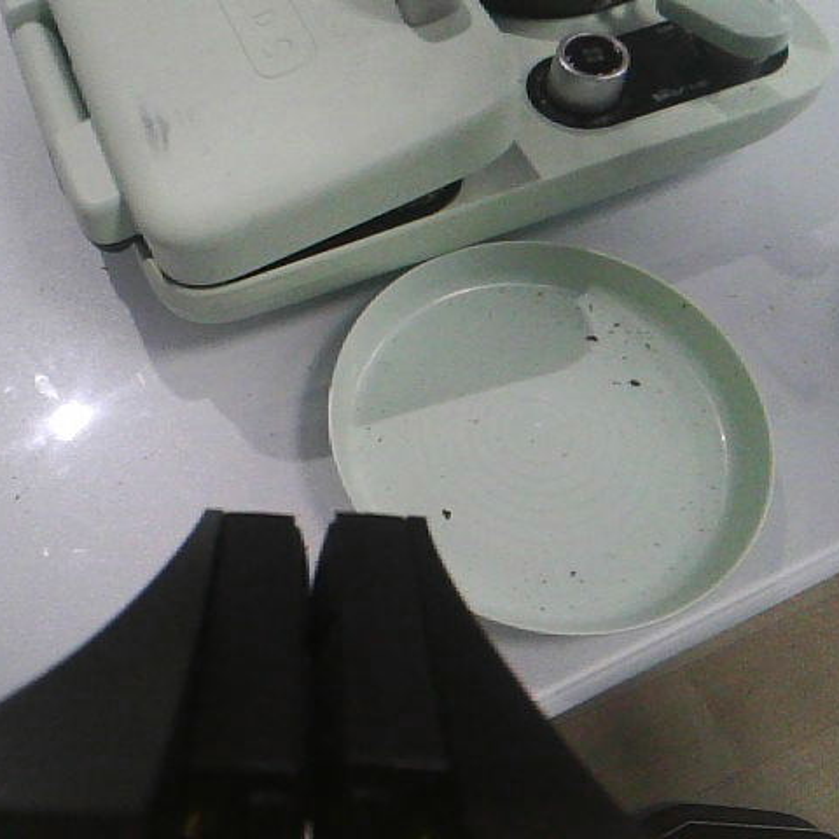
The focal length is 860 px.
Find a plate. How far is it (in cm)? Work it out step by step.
Position in the image: (533, 397)
Edge pixels: (388, 288), (722, 578)
Apparent span = sqrt((722 - 388)^2 + (578 - 288)^2) = 442 px
Actual span ≈ 18.6 cm
Depth = focal length * actual span / apparent span = 860 * 18.6 / 442 = 36.2 cm
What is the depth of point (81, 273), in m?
0.437
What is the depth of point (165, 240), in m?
0.332
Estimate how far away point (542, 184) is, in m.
0.386
